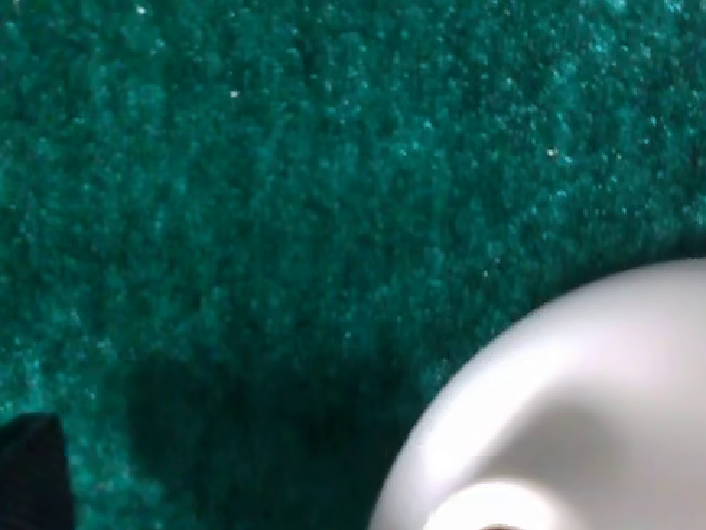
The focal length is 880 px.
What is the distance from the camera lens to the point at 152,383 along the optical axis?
13.9 centimetres

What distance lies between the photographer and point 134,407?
141mm

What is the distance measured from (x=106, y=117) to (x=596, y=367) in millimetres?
73

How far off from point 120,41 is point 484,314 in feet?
0.210

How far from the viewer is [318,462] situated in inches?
5.63

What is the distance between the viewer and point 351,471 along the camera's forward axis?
143mm

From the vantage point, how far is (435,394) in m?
0.136

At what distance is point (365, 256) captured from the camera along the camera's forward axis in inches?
5.02

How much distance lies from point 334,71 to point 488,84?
2.1 centimetres

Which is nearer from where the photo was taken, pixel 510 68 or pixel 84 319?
pixel 510 68

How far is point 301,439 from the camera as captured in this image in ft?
0.464

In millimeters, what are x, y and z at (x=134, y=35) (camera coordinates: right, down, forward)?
(-29, -31, 117)

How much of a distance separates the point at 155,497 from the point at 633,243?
0.087 m

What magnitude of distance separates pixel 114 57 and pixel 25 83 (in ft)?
0.044

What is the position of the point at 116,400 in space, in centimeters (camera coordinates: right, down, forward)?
(-3.8, 2.1, 14.1)

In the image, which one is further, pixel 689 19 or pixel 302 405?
pixel 302 405

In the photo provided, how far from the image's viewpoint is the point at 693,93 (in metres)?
0.115

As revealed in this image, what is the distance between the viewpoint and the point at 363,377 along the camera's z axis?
0.446 ft

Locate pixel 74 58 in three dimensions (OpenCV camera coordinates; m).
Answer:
(-0.038, -0.028, 0.119)

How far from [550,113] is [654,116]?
14 mm
